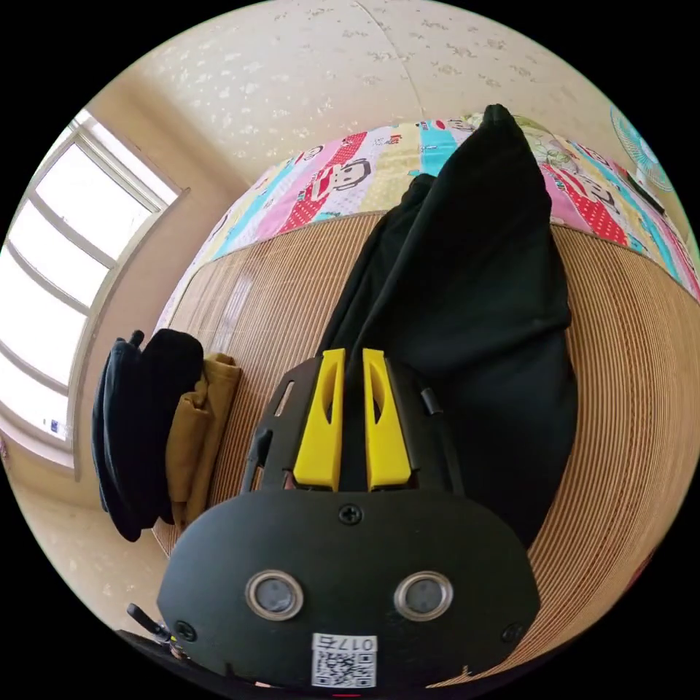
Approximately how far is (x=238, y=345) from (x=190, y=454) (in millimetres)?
157

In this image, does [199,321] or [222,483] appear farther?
[199,321]

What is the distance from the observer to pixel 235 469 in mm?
196

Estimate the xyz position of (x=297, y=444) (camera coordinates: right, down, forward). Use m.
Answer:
(-0.019, 0.031, 0.068)

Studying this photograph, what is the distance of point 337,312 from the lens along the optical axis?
0.647 feet

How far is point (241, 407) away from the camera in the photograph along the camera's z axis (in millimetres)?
223

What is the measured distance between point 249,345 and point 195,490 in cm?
20.7

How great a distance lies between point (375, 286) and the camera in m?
0.196

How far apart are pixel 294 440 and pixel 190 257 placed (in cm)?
124.7

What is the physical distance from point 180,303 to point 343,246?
547 millimetres

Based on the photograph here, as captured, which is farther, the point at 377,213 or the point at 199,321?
the point at 199,321

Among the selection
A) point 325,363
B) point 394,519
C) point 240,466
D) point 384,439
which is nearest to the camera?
point 394,519

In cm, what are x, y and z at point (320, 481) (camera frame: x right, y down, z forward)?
(-1.0, 3.9, 5.8)

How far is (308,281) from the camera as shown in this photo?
24.9 centimetres

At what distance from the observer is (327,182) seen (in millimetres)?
360

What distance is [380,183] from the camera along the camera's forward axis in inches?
11.21

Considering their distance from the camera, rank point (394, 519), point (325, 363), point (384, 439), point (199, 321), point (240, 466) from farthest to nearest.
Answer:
point (199, 321), point (240, 466), point (325, 363), point (384, 439), point (394, 519)

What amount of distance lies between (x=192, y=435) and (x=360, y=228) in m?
0.337

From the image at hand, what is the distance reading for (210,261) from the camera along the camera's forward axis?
46.3cm

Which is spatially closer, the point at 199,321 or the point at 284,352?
the point at 284,352

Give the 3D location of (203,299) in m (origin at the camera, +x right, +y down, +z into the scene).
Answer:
(-0.336, -0.133, 0.386)

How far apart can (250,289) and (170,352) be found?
0.540 ft

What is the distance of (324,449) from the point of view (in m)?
0.067
